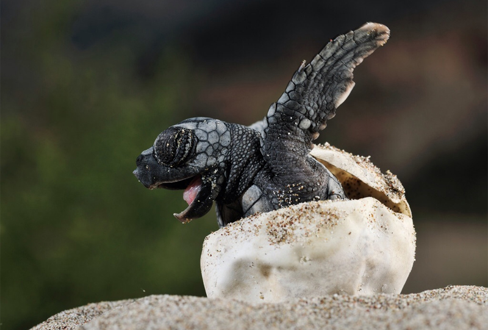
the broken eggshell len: 0.040 m
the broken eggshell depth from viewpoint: 0.130 m
